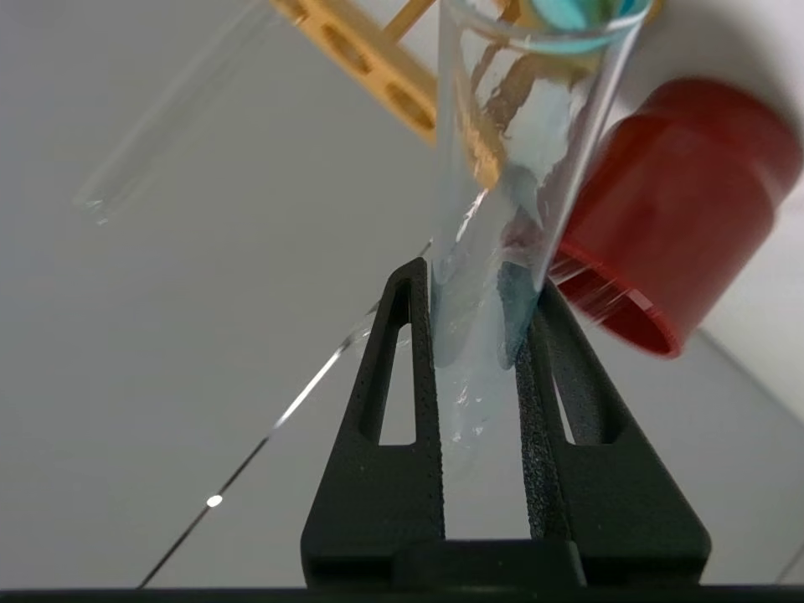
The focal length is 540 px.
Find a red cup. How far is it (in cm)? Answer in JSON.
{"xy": [695, 172], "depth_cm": 19.5}
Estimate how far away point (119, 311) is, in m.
0.38
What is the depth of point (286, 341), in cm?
39.8
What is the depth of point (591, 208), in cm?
20.0
